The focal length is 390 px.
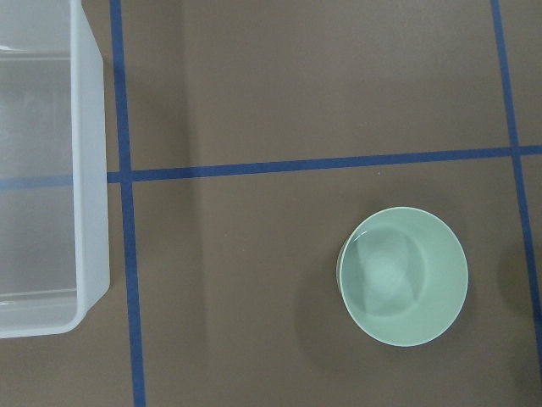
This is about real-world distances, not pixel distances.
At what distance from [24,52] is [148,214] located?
0.18 metres

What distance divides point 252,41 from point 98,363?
0.33 metres

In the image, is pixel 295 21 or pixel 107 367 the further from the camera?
pixel 295 21

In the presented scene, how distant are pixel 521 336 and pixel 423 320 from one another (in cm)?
12.3

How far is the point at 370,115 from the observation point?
1.297ft

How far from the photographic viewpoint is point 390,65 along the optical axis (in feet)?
1.32

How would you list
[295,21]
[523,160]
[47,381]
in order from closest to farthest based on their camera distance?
[47,381] < [295,21] < [523,160]

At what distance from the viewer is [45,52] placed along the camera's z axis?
0.35 metres

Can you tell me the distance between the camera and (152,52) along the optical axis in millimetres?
368

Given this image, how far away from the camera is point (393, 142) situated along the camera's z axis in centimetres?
39.7

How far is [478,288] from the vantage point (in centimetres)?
39.8

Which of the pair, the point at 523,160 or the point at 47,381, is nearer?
the point at 47,381

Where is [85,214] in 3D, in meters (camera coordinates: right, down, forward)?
(-0.128, 0.006, 0.271)

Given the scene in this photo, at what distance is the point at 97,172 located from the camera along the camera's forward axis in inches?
12.49

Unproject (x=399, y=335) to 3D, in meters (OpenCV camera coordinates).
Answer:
(0.115, 0.116, 0.354)

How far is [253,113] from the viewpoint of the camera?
377 millimetres

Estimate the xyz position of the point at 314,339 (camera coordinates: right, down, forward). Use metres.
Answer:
(0.040, 0.125, 0.369)

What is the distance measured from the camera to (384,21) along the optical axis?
406mm

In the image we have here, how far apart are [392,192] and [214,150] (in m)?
0.18

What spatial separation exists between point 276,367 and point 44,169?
0.893 feet

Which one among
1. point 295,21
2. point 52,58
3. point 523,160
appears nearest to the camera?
point 52,58

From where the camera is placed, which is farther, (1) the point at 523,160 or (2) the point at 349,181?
(1) the point at 523,160

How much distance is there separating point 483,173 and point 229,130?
0.27m
